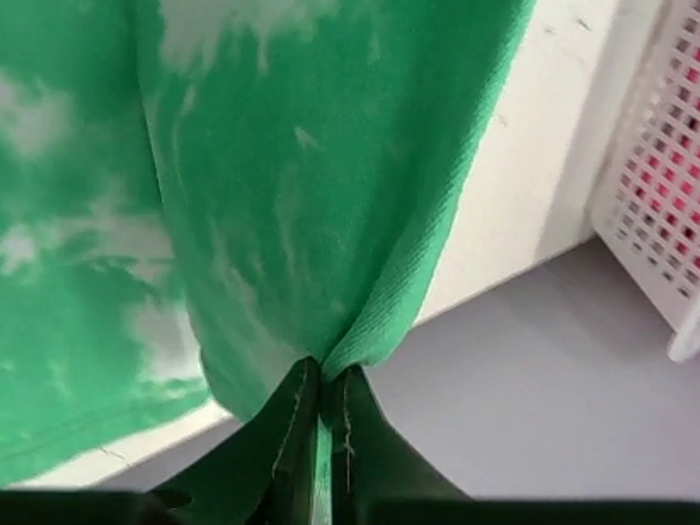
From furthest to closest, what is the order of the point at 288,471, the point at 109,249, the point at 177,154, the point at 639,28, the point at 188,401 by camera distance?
the point at 639,28
the point at 188,401
the point at 109,249
the point at 177,154
the point at 288,471

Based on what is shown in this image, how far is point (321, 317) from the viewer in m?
0.142

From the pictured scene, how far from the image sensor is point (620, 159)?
0.412m

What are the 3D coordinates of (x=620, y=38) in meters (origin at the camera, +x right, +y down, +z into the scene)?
(0.144, -0.119, 0.359)

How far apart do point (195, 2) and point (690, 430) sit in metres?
0.392

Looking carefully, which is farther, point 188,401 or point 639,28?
point 639,28

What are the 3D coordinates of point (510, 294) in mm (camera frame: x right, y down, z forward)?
(117, 23, 489)

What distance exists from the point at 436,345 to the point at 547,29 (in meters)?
0.211

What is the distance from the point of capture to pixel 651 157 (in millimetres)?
392

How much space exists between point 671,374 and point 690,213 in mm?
135

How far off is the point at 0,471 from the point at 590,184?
36.6cm

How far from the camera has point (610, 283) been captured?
0.512 metres

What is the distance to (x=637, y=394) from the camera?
0.431 m

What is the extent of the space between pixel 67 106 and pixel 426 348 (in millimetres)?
301

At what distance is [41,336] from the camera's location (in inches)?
9.07

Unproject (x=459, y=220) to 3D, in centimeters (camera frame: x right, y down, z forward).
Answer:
(5.9, -2.2, 36.1)

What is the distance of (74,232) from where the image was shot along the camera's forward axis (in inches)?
8.49

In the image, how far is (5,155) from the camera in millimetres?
189

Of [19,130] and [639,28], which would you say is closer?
[19,130]

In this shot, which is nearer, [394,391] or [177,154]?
[177,154]

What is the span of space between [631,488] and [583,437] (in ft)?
0.129

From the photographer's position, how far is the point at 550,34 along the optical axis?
320mm

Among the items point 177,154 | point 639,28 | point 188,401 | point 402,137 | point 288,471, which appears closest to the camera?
point 288,471
